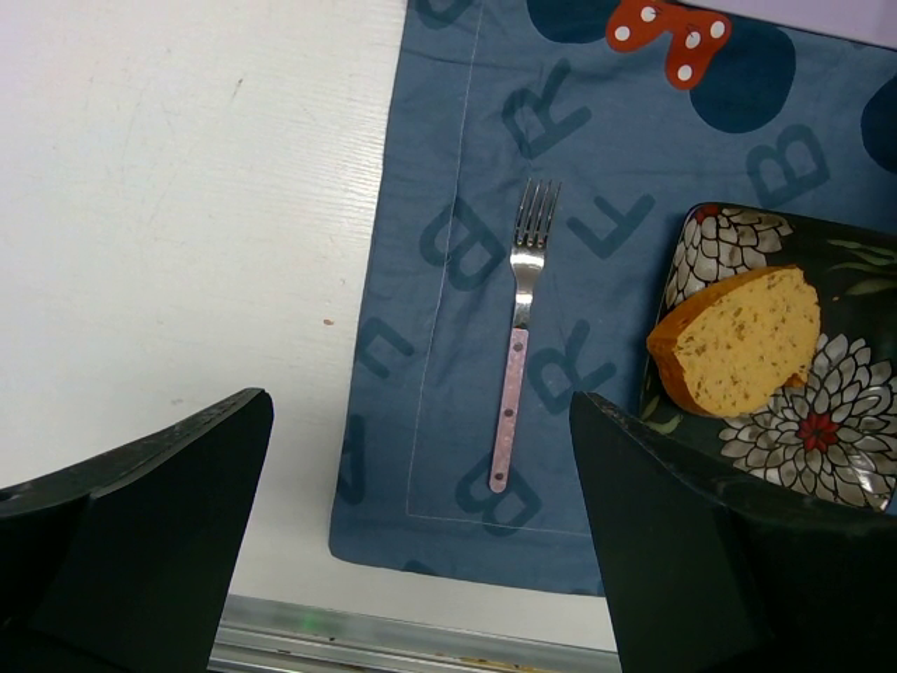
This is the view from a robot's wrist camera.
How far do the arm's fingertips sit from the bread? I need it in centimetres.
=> 28.1
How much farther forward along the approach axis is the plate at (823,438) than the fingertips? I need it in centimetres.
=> 11.3
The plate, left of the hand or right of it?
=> right
